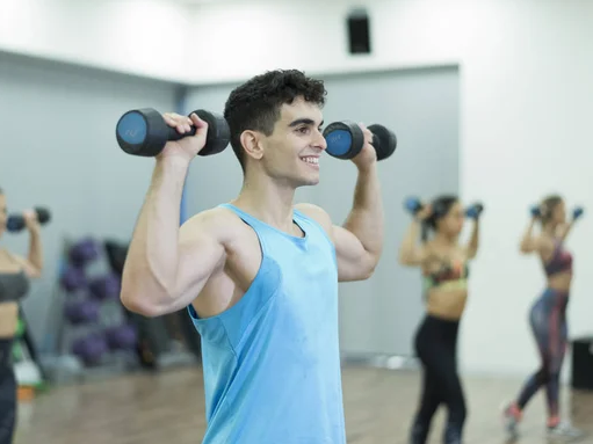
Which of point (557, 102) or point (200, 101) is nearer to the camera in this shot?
point (557, 102)

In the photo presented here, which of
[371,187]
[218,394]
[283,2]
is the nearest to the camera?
[218,394]

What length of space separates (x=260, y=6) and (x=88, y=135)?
2111mm

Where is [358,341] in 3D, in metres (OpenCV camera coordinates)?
(0.57, 1.10, 8.82)

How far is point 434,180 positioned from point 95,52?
3150 mm

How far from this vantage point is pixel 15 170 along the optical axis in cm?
777

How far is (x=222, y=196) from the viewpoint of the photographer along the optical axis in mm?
9027

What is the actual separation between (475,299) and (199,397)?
2.63 metres

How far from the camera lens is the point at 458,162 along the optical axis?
27.3 feet

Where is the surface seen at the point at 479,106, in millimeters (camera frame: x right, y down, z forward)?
(1551, -982, 8127)

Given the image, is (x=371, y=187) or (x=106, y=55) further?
(x=106, y=55)

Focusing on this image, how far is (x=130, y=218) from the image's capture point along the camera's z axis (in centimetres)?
903

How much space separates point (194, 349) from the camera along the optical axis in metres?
8.72

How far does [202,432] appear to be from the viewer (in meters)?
5.58

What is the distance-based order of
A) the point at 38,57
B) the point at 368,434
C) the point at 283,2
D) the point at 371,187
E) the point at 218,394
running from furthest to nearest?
the point at 283,2, the point at 38,57, the point at 368,434, the point at 371,187, the point at 218,394

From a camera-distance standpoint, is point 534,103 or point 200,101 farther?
point 200,101

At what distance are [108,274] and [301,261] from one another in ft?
21.1

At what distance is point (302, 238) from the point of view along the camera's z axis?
196cm

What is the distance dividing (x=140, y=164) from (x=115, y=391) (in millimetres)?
2721

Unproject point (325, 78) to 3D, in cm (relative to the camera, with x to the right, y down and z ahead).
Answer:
(27, -134, 892)

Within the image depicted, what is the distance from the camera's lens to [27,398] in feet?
22.2

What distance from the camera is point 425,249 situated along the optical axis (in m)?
4.76

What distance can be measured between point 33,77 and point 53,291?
1.81m
